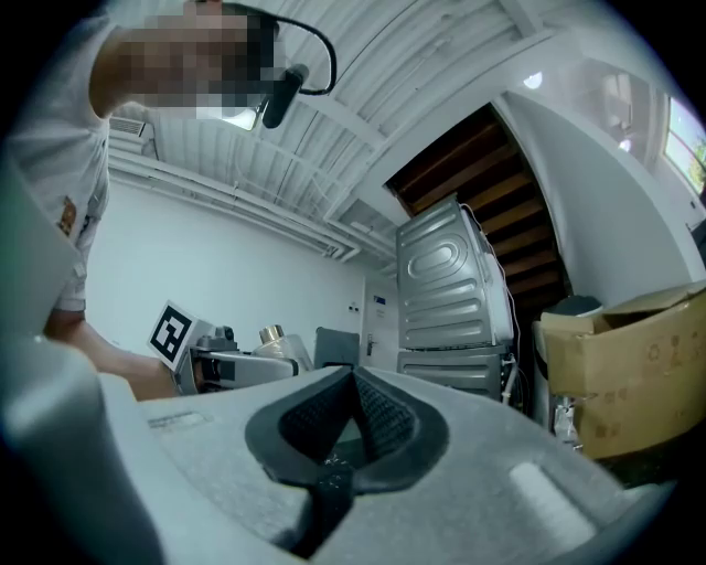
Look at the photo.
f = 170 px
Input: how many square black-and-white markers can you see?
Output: there's one, over on the left.
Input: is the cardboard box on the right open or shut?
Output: it's open
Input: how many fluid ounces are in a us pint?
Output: there are 16 us fluid ounces in a us pint.
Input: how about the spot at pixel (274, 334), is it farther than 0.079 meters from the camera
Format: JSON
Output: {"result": true}
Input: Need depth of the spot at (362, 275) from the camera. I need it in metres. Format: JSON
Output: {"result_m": 2.90}
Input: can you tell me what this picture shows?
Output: it's a fisheye view past a dark gripper in a white-walled room, with a person on the left, stacked metal-panelled appliances in the middle and a cardboard box on the right.
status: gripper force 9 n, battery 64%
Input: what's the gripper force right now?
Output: 9 n
